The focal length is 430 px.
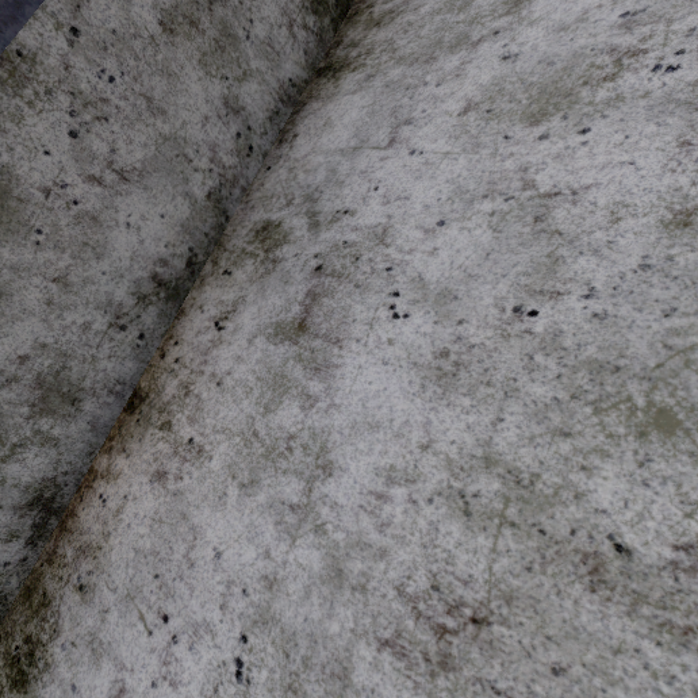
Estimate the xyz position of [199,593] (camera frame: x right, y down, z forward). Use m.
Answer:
(-0.35, 0.57, 1.00)

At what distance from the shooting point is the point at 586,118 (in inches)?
42.2

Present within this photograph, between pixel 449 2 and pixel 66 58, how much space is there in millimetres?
1315

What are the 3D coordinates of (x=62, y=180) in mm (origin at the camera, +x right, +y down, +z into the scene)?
(-836, -492, 1190)

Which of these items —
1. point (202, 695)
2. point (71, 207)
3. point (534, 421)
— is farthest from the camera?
point (71, 207)

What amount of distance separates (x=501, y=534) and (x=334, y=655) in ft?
1.25

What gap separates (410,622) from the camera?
78 centimetres

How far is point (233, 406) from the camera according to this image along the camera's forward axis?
1.22 metres

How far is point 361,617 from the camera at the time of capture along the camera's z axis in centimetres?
82

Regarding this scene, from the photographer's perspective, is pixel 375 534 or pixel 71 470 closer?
pixel 375 534

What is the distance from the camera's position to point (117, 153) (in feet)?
4.24

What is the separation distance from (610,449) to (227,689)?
867 mm

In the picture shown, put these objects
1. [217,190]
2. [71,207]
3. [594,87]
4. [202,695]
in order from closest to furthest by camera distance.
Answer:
[202,695], [594,87], [71,207], [217,190]

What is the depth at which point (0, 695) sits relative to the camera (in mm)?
1161

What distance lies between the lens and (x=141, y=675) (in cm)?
98

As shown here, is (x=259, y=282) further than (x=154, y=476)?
Yes

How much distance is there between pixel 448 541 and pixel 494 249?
643 millimetres

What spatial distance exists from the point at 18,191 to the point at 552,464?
56.9 inches

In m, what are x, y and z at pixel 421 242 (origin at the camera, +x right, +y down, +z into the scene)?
(0.19, -0.28, 1.15)

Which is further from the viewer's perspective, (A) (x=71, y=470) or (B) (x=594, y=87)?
(A) (x=71, y=470)

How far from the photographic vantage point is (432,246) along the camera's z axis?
1.13 m

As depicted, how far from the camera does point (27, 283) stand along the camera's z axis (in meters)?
1.17

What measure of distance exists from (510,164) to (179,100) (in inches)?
43.2
